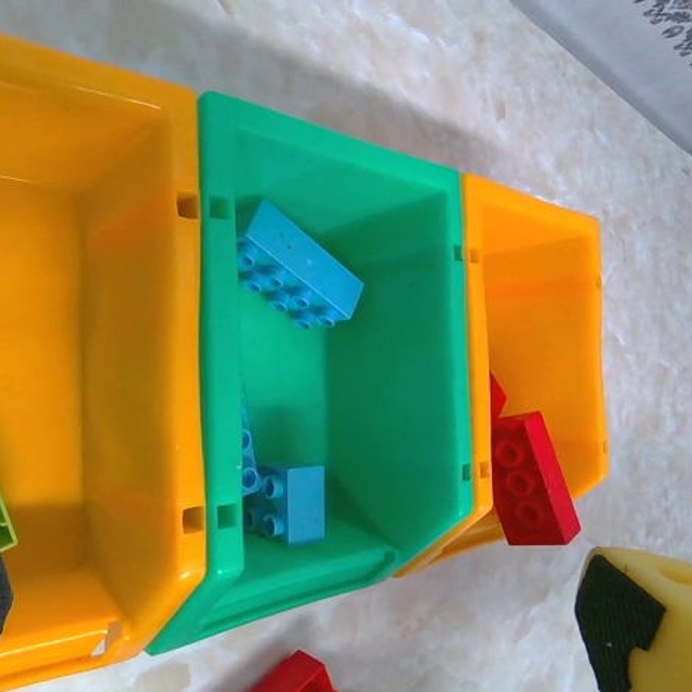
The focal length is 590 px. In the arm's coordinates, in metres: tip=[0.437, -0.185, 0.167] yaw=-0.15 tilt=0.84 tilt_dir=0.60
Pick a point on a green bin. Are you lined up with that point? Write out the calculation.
Green bin: pixel (414, 387)
Where the gripper would land if lowered straight down: (30, 479)
Error right in the image ~ 0.136 m
Error up in the image ~ 0.035 m
Image right, in the arm's axes = (cos(yaw), sin(yaw)) = (cos(-0.15), sin(-0.15)) = (0.989, -0.149)
Image up, in the arm's axes = (-sin(yaw), cos(yaw)) = (0.149, 0.989)
Move = error right * image right + error up * image up = 0.136 * (0.989, -0.149) + 0.035 * (0.149, 0.989) = (0.140, 0.014) m
New position = tip + move = (0.437, -0.185) + (0.140, 0.014) = (0.577, -0.171) m
Length of the move = sqrt(0.140**2 + 0.014**2) = 0.141 m
Lined up (within 0.02 m)? 0.141 >= 0.02, so no
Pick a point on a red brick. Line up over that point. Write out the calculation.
Red brick: pixel (534, 477)
Where the gripper would land if lowered straight down: (30, 479)
Error right in the image ~ 0.216 m
Error up in the image ~ -0.008 m
Image right, in the arm's axes = (cos(yaw), sin(yaw)) = (cos(-0.15), sin(-0.15)) = (0.989, -0.149)
Image up, in the arm's axes = (-sin(yaw), cos(yaw)) = (0.149, 0.989)
Move = error right * image right + error up * image up = 0.216 * (0.989, -0.149) + (-0.008) * (0.149, 0.989) = (0.212, -0.040) m
New position = tip + move = (0.437, -0.185) + (0.212, -0.040) = (0.649, -0.225) m
Length of the move = sqrt(0.212**2 + (-0.040)**2) = 0.216 m
Lined up to begin with (within 0.02 m)? 0.216 >= 0.02, so no
